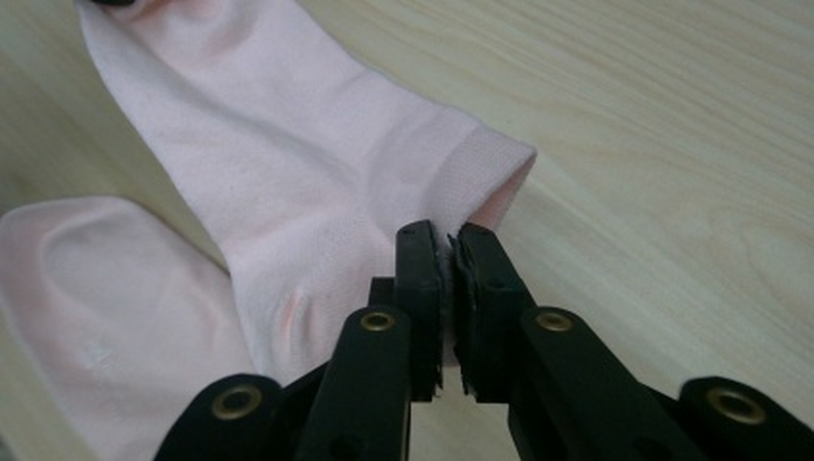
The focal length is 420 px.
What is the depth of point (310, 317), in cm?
9.1
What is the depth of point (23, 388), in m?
0.170
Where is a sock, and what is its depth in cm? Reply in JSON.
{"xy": [118, 304], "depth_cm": 17.3}
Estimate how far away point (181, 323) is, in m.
0.169
